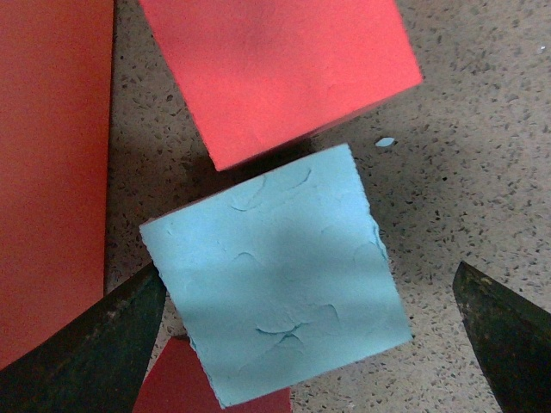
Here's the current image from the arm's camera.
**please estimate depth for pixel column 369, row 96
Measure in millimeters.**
88 millimeters

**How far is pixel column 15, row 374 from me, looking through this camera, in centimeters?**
5.8 centimeters

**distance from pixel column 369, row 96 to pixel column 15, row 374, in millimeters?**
95 millimeters

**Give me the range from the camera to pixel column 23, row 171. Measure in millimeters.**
89 millimeters

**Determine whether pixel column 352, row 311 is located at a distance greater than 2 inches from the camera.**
Yes

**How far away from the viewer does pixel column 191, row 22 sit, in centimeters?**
8.5 centimeters

